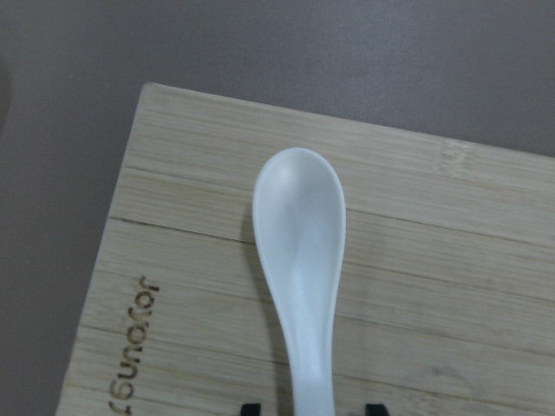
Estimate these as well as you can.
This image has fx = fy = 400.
> If I'm looking through this camera, how far away is point (295,117)? Tell me briefly.
From the viewpoint of this photo, point (295,117) is 180 mm away.
> How far from point (18,290) is point (493,99)? Tell me briefly.
Point (18,290) lies at a distance from point (493,99) of about 242 mm.
> Find the distance between point (113,390) and point (250,334). Tell me briefly.
A string stretched from point (113,390) to point (250,334) would measure 57 mm.
> Straight-line distance, point (234,107) to point (310,303)? Tell me briefly.
The distance from point (234,107) to point (310,303) is 91 mm.
